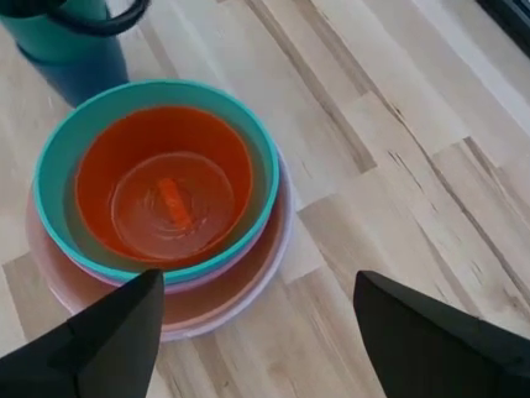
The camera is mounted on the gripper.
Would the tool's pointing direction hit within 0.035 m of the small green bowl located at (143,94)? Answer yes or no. no
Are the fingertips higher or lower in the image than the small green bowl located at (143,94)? lower
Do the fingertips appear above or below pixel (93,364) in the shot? above
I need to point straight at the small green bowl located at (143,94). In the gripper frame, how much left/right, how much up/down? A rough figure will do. left: 0.07 m and up: 0.04 m
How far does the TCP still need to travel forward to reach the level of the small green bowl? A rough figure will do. 0.20 m
